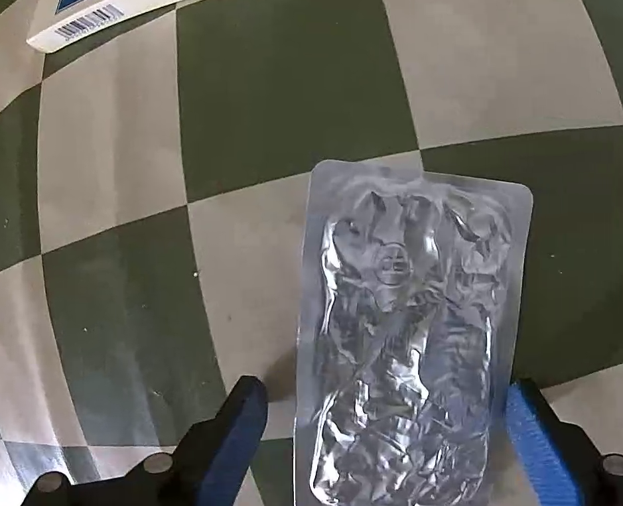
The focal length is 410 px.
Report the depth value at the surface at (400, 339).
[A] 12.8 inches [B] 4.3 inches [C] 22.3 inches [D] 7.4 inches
[B]

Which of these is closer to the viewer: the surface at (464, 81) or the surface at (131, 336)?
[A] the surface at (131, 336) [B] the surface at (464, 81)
[B]

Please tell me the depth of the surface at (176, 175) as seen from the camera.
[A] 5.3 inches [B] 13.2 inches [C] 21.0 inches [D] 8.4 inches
[A]

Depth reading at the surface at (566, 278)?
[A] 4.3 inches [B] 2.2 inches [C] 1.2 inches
[A]

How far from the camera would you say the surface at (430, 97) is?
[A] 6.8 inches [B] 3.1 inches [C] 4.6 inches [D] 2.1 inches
[C]

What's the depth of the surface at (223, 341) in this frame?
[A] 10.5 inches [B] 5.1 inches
[B]

